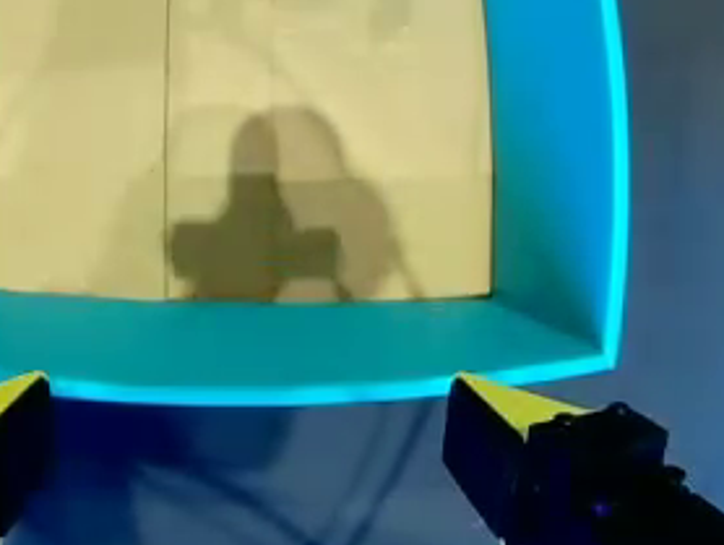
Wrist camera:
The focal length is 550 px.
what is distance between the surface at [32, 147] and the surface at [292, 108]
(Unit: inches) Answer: 6.7 in
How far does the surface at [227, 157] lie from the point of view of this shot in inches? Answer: 12.7 in
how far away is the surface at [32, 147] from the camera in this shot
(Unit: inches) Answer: 11.6 in
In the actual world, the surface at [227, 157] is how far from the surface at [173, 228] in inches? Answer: 2.2 in
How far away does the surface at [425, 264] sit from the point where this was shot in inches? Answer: 14.0 in
